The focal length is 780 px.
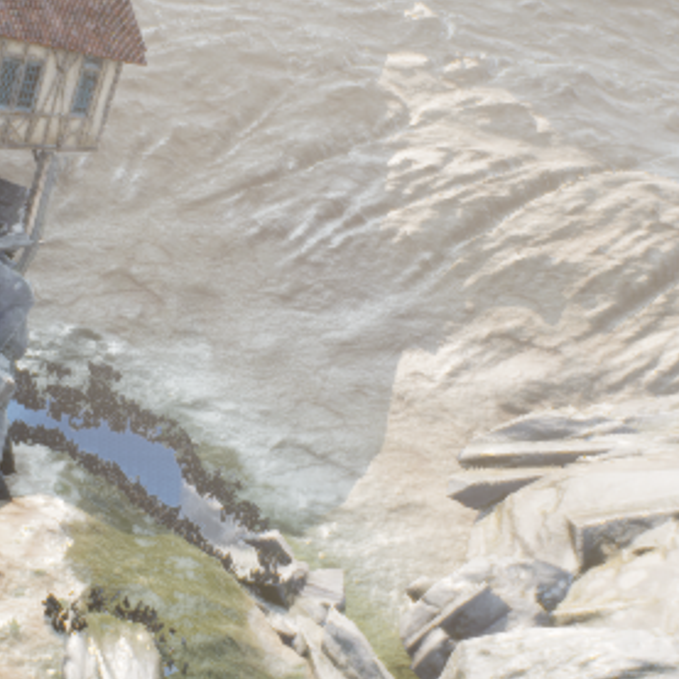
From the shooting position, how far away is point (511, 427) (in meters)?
34.1

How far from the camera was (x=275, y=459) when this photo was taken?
29.8m

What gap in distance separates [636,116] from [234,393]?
49831mm

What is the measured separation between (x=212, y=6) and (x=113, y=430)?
49337 mm

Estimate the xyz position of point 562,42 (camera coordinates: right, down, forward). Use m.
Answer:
(20.92, -29.15, 80.26)

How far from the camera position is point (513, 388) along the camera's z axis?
36.8 m

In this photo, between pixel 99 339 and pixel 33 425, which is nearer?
pixel 33 425

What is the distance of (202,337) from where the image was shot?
3596 centimetres

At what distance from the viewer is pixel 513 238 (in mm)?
46068

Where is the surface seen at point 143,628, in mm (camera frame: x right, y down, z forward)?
(-4477, 6444, 17572)

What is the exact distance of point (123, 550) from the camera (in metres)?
21.1

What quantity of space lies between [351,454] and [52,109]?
17429 mm

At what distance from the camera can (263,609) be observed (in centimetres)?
2222

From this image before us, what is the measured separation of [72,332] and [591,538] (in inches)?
819

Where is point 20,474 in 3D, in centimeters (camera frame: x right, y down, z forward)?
(-956, 404, 2243)

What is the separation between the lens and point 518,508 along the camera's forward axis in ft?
95.2

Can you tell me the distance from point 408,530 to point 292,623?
7.24 metres

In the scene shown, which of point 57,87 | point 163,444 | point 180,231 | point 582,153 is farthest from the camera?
point 582,153

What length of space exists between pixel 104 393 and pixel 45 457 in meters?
5.60

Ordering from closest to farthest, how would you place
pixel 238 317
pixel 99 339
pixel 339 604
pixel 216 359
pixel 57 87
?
pixel 57 87, pixel 339 604, pixel 99 339, pixel 216 359, pixel 238 317

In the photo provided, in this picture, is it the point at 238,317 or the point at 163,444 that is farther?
the point at 238,317

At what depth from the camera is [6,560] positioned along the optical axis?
1744cm

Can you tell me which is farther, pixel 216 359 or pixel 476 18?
pixel 476 18
